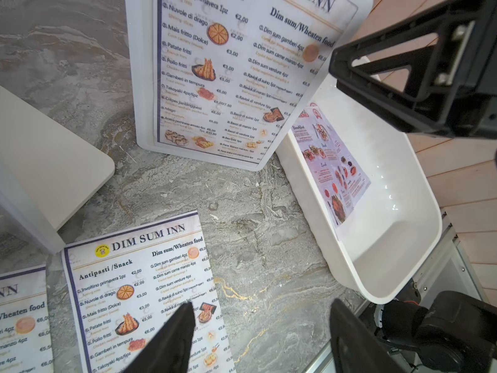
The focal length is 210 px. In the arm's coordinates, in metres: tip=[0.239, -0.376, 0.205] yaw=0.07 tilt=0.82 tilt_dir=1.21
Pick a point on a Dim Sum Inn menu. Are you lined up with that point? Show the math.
Dim Sum Inn menu: at (226, 80)
Spot straight below the gripper: (200, 271)
Gap right in the image ≈ -0.007 m (as if seen from straight overhead; perspective puts the point's pixel right of the landing spot)
Gap up in the image ≈ 0.159 m
Image right, in the arm's axes = (cos(yaw), sin(yaw)) = (cos(0.07), sin(0.07)) = (0.998, 0.070)
Image up, in the arm's axes = (-sin(yaw), cos(yaw)) = (-0.070, 0.998)
Move = gap right × image right + gap up × image up = -0.007 × (0.998, 0.070) + 0.159 × (-0.070, 0.998) = (-0.018, 0.158) m
New position = tip + move = (0.239, -0.376) + (-0.018, 0.158) = (0.221, -0.218) m
Distance to move = √((-0.018)² + 0.158²) = 0.159 m
Lined up (within 0.02 m)? 0.159 ≥ 0.02, so no
